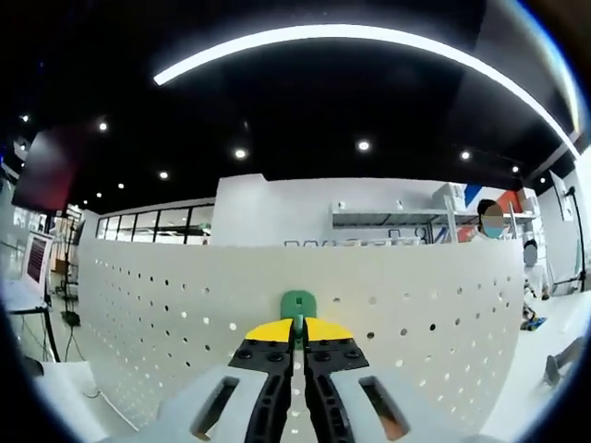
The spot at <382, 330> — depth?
0.116 m
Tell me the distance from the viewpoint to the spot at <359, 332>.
0.119 m
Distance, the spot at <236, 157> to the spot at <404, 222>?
2.586 m
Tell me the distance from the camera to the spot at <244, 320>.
0.133 m
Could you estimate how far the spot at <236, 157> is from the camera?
2.725 m
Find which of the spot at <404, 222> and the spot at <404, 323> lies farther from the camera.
The spot at <404, 222>
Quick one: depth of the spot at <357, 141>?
2.376 m
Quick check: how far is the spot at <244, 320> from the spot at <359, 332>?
0.085 m
